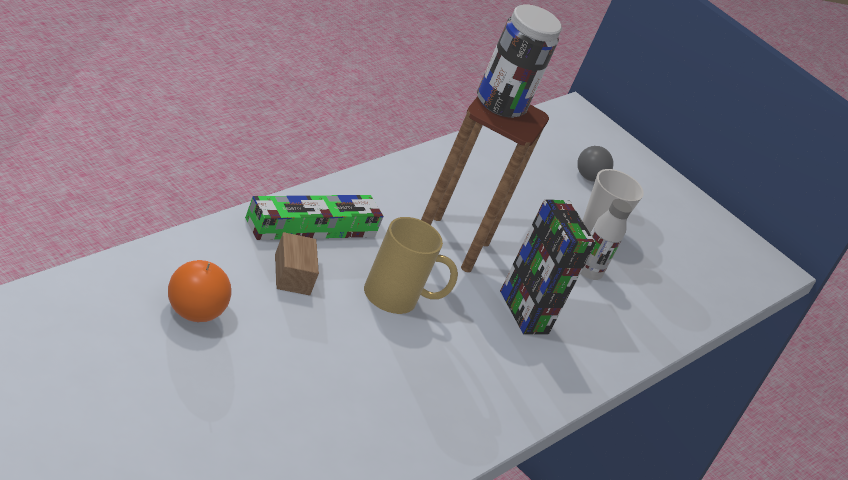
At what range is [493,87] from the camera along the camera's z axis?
218.6 cm

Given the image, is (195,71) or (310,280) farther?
(195,71)

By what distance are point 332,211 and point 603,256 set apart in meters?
0.409

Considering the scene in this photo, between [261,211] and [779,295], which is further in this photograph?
[779,295]

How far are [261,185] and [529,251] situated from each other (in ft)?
4.684

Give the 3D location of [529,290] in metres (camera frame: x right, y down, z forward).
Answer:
(0.143, 0.068, 2.232)

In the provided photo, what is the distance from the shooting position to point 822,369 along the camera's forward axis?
3.749 metres

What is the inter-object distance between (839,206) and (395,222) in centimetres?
78.2

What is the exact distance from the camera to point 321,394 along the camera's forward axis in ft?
6.609

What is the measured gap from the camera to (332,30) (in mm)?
4185

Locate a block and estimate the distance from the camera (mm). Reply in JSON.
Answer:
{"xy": [296, 264], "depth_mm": 2129}

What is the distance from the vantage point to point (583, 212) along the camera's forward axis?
2.534 metres

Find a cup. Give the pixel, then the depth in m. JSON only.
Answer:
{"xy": [609, 192], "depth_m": 2.438}

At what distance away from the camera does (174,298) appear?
6.576 ft

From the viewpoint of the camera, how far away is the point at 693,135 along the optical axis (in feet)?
8.828

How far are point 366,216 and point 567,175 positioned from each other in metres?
0.460

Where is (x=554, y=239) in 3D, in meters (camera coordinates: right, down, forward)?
(0.172, -0.001, 2.181)

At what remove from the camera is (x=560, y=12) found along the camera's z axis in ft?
15.412
